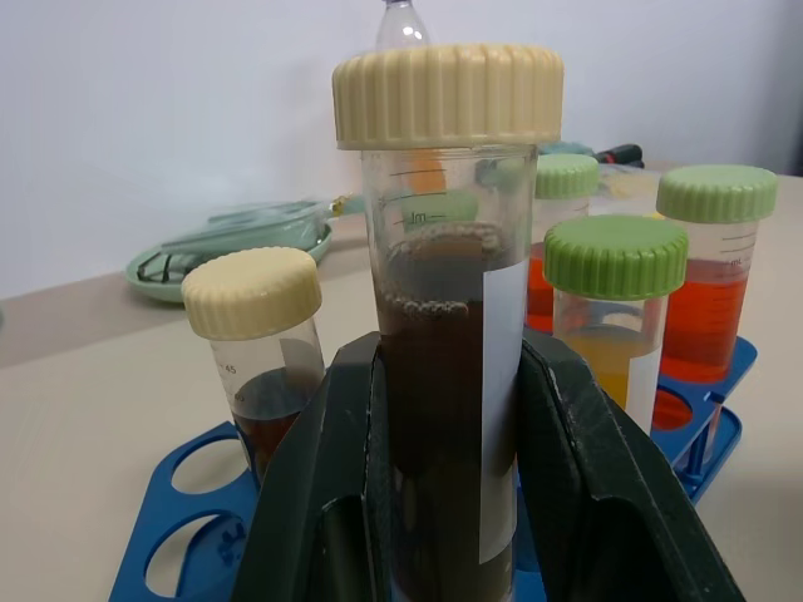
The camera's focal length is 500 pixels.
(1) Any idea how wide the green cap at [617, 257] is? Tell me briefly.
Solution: Something like 34 mm.
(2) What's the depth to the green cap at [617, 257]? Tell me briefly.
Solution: Depth: 117 mm.
